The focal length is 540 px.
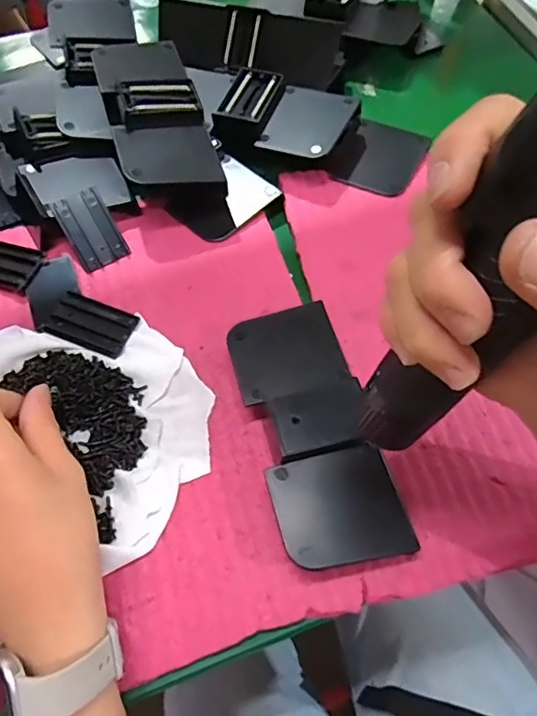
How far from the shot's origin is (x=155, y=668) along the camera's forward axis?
0.28 m

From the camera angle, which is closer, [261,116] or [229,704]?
[261,116]

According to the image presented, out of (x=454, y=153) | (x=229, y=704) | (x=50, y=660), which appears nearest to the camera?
(x=454, y=153)

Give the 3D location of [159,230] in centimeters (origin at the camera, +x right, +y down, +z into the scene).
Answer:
(-8.4, -9.8, 41.1)

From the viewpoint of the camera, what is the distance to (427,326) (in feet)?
0.56

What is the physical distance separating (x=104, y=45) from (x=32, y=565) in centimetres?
40.1

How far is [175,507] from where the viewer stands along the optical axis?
314 millimetres

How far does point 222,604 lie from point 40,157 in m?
0.34

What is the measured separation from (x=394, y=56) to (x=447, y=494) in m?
0.43

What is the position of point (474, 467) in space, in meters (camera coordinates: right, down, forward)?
(0.126, 0.067, 0.326)

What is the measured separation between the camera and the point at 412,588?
11.67 inches

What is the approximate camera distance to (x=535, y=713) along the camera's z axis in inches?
17.73

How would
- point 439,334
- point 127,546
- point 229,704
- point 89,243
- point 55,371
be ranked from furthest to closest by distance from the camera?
point 229,704 → point 89,243 → point 55,371 → point 127,546 → point 439,334

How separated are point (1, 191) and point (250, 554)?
0.34 m

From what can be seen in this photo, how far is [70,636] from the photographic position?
243mm

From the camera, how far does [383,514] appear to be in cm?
29.8

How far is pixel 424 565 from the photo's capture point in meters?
0.30

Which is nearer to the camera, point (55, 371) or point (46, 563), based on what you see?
point (46, 563)

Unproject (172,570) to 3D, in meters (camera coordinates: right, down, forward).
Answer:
(-0.054, 0.119, 0.301)

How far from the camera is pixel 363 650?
1.706 ft

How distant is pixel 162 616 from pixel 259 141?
13.26 inches

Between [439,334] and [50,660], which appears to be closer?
[439,334]

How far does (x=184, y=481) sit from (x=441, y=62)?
481 millimetres
